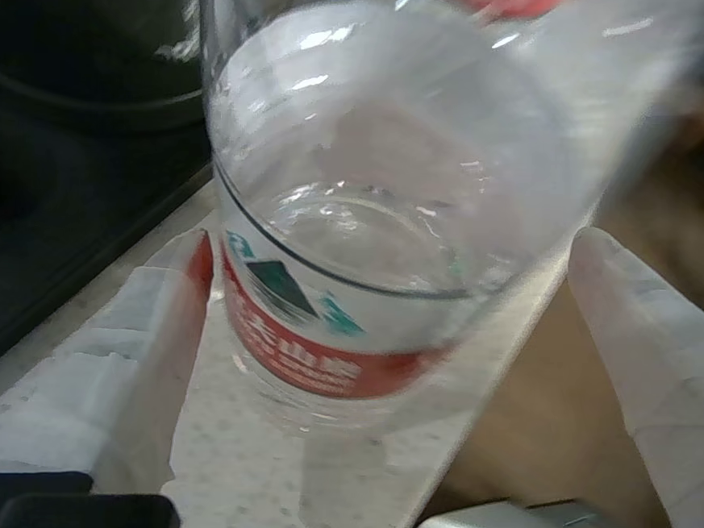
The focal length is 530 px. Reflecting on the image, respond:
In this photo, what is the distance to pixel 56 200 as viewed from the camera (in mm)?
205

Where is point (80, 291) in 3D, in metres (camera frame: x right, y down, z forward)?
(-0.104, 0.011, 0.199)

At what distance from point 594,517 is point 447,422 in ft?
3.325

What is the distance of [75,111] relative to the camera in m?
0.215

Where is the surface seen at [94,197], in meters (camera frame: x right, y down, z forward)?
(-0.103, -0.027, 0.209)

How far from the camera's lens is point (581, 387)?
115.1 cm

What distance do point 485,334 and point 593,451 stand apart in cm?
103.0

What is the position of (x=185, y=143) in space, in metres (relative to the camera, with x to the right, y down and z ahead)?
(-0.073, -0.053, 0.228)

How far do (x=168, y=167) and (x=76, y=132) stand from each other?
0.132 feet

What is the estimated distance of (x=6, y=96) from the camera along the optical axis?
0.706 ft

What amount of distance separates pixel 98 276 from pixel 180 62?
0.299 feet

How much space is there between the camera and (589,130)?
1.001 feet

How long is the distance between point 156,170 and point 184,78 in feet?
0.130

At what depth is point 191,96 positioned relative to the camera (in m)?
0.222

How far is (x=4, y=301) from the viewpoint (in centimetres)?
18.6

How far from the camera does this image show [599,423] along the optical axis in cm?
112.9

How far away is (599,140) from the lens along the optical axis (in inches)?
12.02
